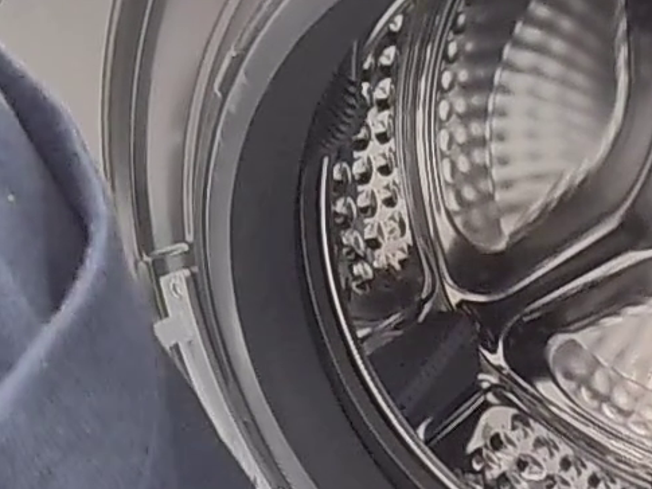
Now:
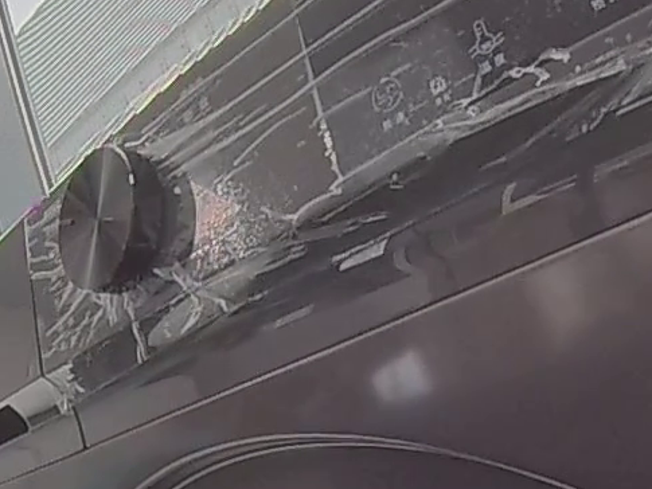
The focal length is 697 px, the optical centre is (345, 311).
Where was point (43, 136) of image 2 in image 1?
out of view
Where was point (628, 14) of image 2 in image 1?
out of view
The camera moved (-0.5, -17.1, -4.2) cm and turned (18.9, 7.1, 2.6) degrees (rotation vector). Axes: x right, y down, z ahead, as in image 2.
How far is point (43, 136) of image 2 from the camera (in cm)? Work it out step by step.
Match in image 1: out of view, so can't triangulate
Estimated depth ≈ 154.1 cm
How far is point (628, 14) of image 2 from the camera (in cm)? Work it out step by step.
Match in image 1: out of view, so can't triangulate
Estimated depth ≈ 15.8 cm
